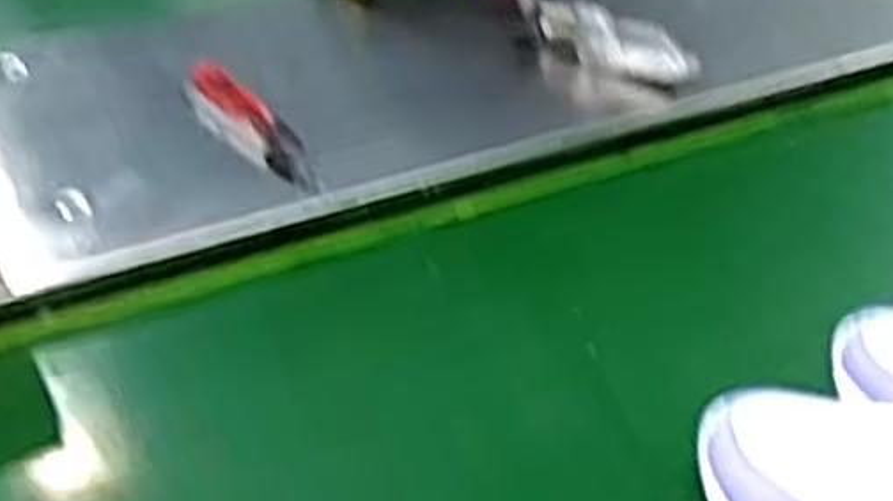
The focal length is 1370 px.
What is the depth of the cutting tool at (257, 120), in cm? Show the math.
Edges: (187, 75), (318, 184)
Actual size parallel to the image plane: about 10.6 cm
Size in the image = sqrt((318 - 187)^2 + (184 - 75)^2) = 170 px
Distance = focal length * actual size / size in the image = 1370 * 10.6 / 170 = 85.4 cm
